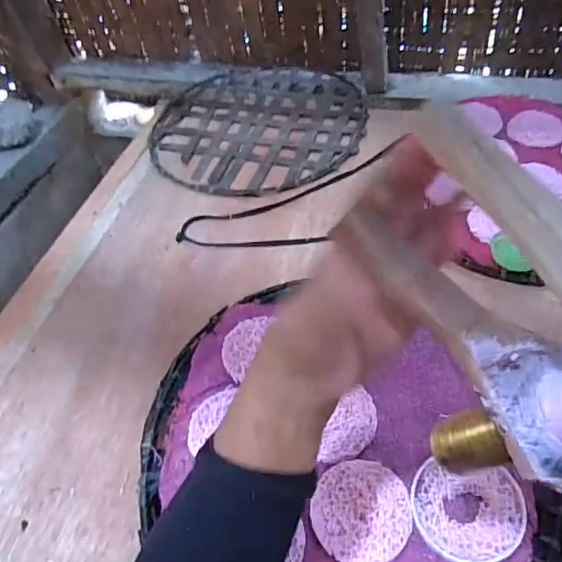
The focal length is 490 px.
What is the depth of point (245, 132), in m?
0.774
